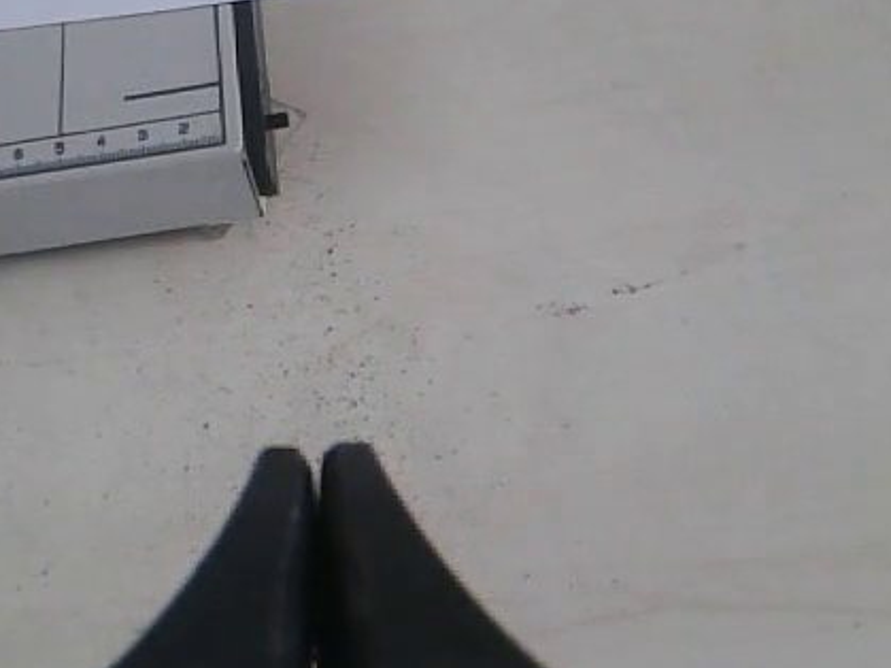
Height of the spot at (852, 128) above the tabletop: 0 inches
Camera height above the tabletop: 9 inches
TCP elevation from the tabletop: 4 inches
